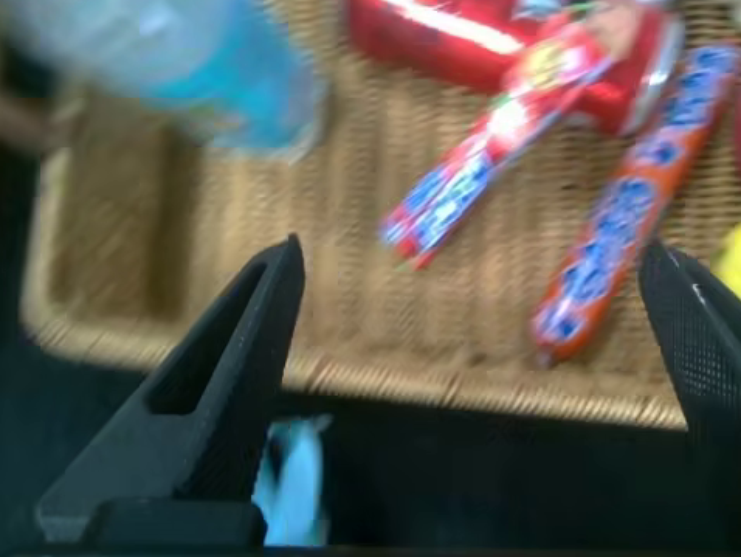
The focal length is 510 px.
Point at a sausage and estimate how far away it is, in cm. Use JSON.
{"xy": [631, 224], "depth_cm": 22.9}
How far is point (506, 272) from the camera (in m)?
0.264
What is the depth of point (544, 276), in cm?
26.2
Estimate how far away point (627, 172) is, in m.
0.233
